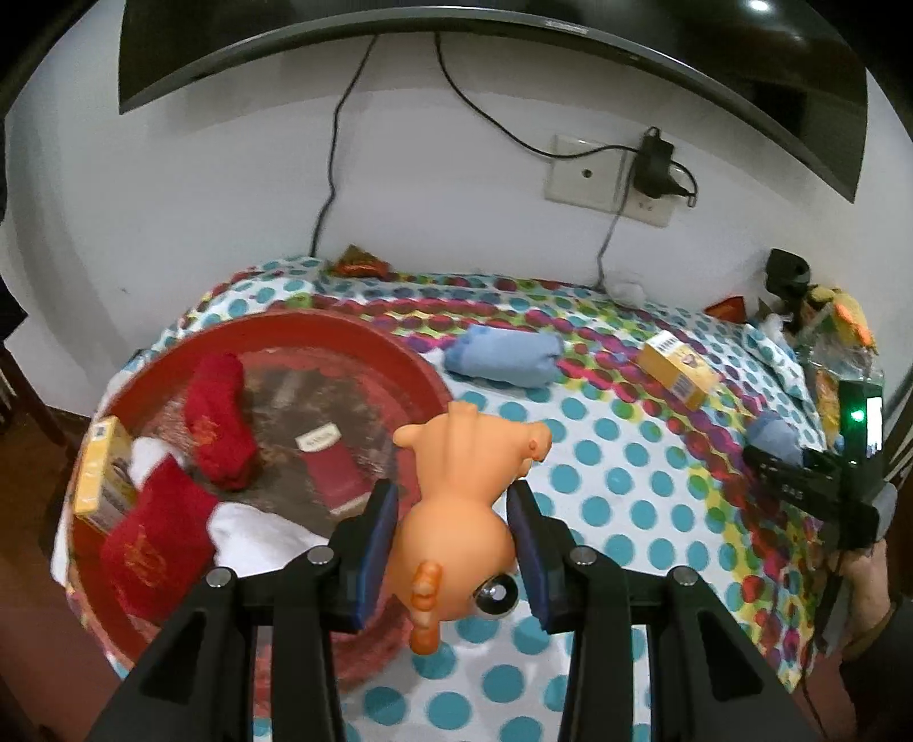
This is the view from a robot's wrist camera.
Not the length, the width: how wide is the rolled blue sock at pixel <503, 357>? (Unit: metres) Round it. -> 0.05 metres
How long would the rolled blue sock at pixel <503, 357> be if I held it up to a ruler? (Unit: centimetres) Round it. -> 10 centimetres
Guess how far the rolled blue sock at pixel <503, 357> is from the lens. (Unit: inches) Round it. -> 11 inches
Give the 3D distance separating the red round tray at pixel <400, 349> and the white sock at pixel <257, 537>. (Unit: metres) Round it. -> 0.17 metres
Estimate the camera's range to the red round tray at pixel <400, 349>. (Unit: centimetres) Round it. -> 27 centimetres
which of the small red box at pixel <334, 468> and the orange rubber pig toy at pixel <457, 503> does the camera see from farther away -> The small red box
